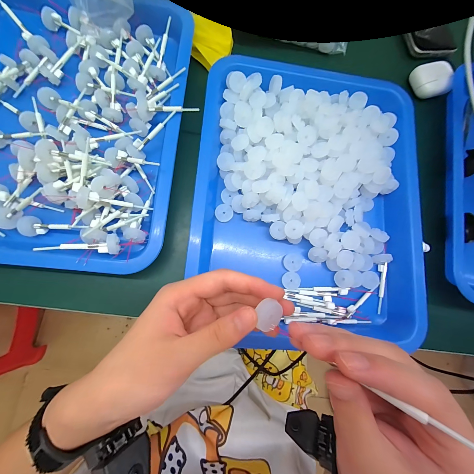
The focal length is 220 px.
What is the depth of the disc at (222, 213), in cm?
25.6
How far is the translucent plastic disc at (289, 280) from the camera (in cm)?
24.9
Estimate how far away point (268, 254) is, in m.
0.234
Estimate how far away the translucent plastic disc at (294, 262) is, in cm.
25.4
